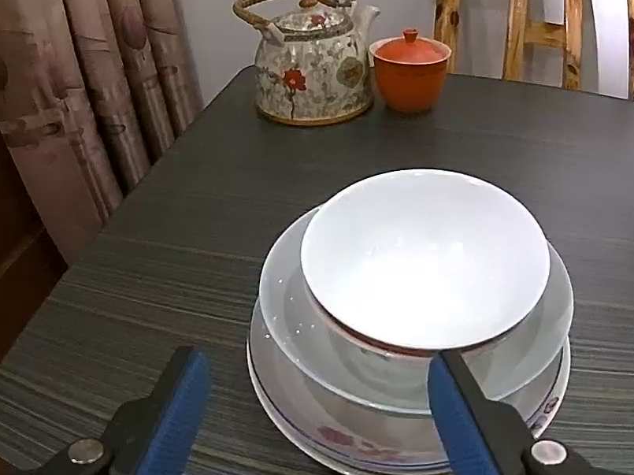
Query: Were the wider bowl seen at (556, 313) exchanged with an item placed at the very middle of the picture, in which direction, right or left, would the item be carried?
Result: right
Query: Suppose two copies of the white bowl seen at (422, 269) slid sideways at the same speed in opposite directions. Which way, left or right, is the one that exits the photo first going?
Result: right
